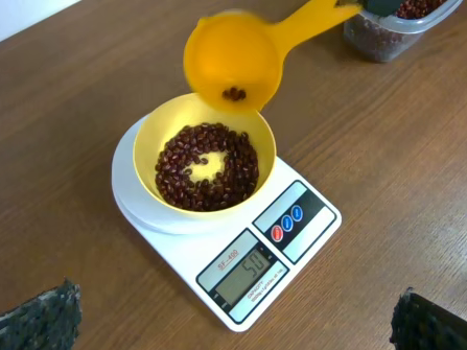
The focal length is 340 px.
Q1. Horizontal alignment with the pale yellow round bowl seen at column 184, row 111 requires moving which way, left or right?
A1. left

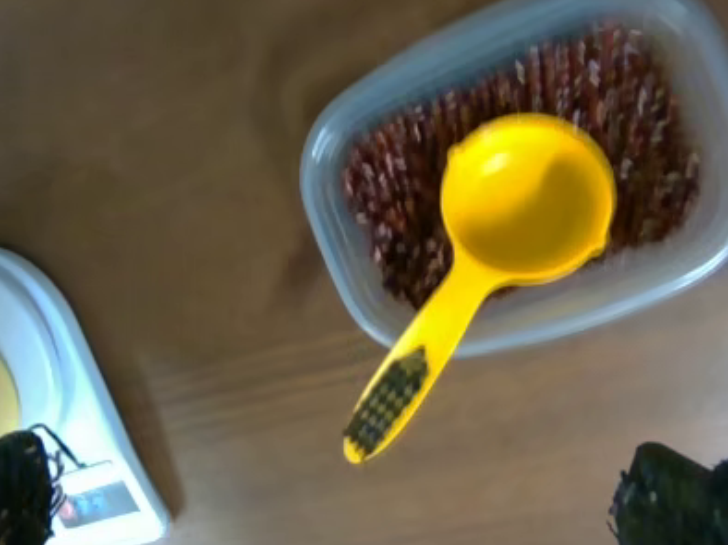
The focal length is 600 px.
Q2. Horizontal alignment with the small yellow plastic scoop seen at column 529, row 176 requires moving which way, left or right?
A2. right

